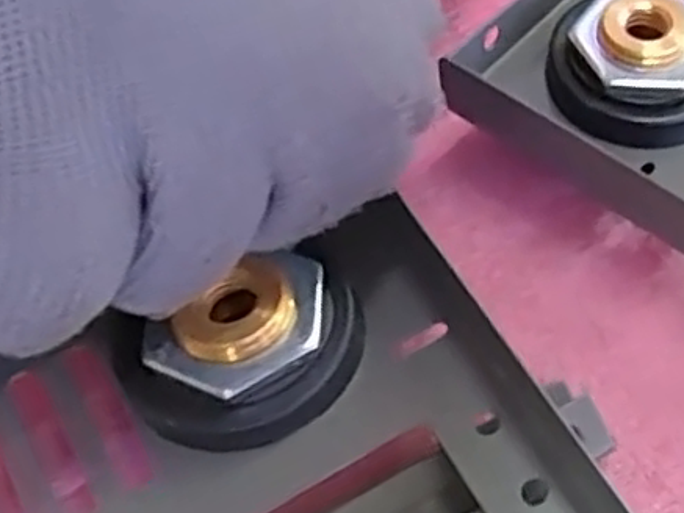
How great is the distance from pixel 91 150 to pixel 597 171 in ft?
0.278

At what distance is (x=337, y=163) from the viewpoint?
140mm

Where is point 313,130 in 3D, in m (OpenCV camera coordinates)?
(-0.003, -0.017, 0.132)

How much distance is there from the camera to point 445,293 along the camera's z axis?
160mm

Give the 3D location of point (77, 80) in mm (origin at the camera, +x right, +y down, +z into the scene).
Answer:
(-28, -20, 118)

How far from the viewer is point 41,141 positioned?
0.120 m

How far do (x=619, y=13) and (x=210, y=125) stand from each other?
8.9 centimetres

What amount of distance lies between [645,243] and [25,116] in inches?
4.40

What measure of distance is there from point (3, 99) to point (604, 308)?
0.106 meters

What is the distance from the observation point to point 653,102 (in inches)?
6.77

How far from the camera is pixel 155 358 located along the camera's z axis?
158 mm

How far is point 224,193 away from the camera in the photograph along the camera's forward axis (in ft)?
0.439

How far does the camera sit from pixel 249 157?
0.429 feet

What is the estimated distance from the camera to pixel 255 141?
130 mm

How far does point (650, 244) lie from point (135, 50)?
4.11 inches

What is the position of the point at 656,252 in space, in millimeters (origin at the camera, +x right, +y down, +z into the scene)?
(62, -1, 177)

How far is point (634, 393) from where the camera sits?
165 millimetres
